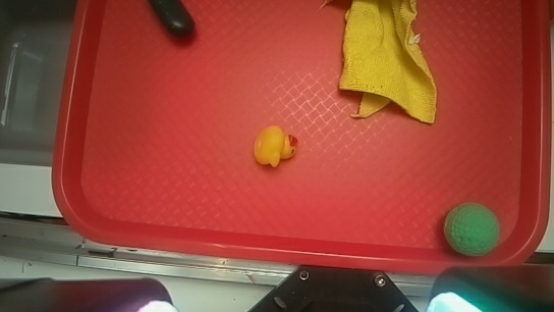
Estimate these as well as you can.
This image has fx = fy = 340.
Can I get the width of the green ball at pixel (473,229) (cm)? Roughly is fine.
The green ball at pixel (473,229) has a width of 4 centimetres.
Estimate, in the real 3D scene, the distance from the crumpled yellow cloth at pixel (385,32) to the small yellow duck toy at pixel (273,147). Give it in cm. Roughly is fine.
The real-world distance between the crumpled yellow cloth at pixel (385,32) and the small yellow duck toy at pixel (273,147) is approximately 14 centimetres.
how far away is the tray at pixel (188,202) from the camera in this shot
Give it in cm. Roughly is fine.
The distance between the lens and the tray at pixel (188,202) is 28 centimetres.
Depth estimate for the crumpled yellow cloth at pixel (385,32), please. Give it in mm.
In camera coordinates, the crumpled yellow cloth at pixel (385,32) has a depth of 282 millimetres.
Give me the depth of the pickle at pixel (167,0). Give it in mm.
The distance between the lens and the pickle at pixel (167,0) is 272 millimetres.
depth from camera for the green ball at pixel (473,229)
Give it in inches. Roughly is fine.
The green ball at pixel (473,229) lies at roughly 10 inches from the camera.
